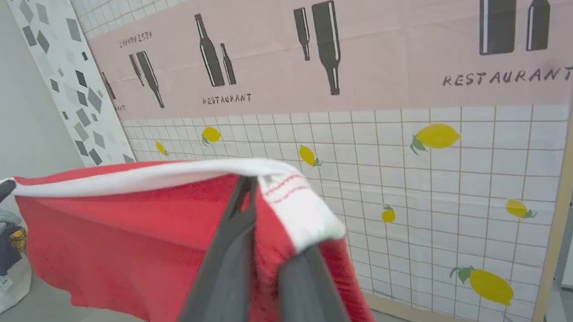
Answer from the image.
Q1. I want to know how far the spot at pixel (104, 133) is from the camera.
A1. Approx. 1193 millimeters.

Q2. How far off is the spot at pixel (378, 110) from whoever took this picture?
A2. Approx. 627 millimeters.

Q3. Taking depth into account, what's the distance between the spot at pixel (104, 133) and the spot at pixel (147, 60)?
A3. Approx. 507 millimeters.

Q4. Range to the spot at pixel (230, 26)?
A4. Approx. 687 millimeters.

